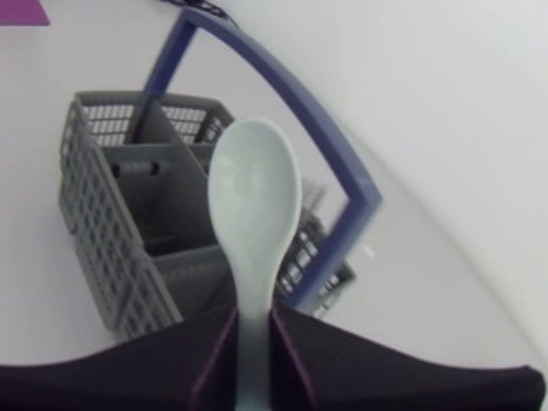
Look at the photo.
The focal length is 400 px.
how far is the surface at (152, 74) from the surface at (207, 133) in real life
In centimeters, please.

Close to 8.9 centimetres.

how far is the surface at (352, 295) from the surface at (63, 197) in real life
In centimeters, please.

Close to 33.7 centimetres.

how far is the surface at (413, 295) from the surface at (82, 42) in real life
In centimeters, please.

Close to 66.0 centimetres.

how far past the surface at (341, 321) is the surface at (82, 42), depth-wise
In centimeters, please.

That's about 15.6 centimetres.

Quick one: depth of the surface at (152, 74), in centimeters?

Roughly 31.0 centimetres.

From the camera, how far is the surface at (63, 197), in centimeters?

Close to 32.4 centimetres.

